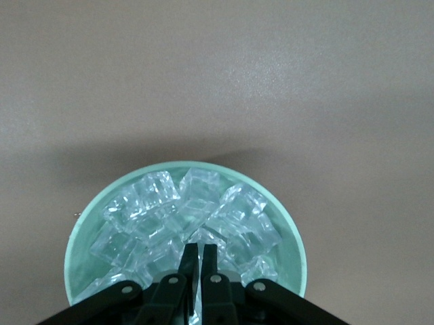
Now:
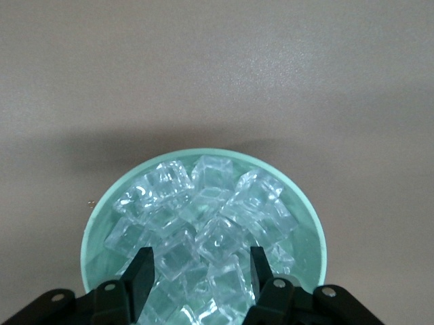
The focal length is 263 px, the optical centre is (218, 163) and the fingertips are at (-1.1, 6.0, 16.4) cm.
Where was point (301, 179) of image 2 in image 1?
[283, 187]
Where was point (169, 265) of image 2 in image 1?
[152, 273]
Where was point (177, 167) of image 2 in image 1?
[164, 178]
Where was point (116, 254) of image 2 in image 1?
[100, 262]
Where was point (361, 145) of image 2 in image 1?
[340, 151]
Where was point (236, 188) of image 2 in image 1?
[221, 201]
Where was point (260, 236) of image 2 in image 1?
[243, 249]
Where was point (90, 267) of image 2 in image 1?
[74, 276]
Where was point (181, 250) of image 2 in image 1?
[165, 259]
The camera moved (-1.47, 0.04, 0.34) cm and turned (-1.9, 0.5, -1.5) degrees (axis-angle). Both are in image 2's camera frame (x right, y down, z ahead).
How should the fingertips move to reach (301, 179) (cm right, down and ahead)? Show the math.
In image 1: (283, 187)
Lens distortion: small
With the camera's turn undone = (283, 187) rotated by (1.9, -0.5, 1.5) degrees = (280, 180)
Disparity in x = 280 - 301 = -21 px
Pixels from centre = 280 - 218 = 62 px
Depth = (focal length * move right - pixels from centre * move ahead) / disparity = (263 * (-1.47) - 62 * 0.34) / (-21) = (-386.61 - 21.08) / (-21) = -407.69 / (-21) = 19.4 cm
Right of the camera = (x - centre x) * depth / focal length = (301 - 218) * 19.4 / 263 = 6.1 cm
Down from the camera = (y - centre y) * depth / focal length = (179 - 163) * 19.4 / 263 = 1.2 cm
Offset = (right, down, depth) - fingertips = (6.1, 1.2, 19.4) - (-1.1, 6.0, 16.4) = (7.2, -4.8, 3.0) cm
Between the fingers? no
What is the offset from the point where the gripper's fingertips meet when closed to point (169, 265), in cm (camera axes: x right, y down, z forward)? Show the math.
In image 1: (152, 273)
Lens distortion: small
With the camera's turn undone = (152, 273) rotated by (1.9, -0.5, 1.5) degrees = (148, 261)
Disparity in x = 148 - 169 = -21 px
Pixels from centre = 148 - 218 = -70 px
Depth = (focal length * move right - pixels from centre * move ahead) / disparity = (263 * (-1.47) - (-70) * 0.34) / (-21) = (-386.61 - (-23.8)) / (-21) = -362.81 / (-21) = 17.3 cm
Right of the camera = (x - centre x) * depth / focal length = (169 - 218) * 17.3 / 263 = -3.2 cm
Down from the camera = (y - centre y) * depth / focal length = (265 - 163) * 17.3 / 263 = 6.7 cm
Offset = (right, down, depth) - fingertips = (-3.2, 6.7, 17.3) - (-1.1, 6.0, 16.4) = (-2.1, 0.7, 0.9) cm
Between the fingers? maybe
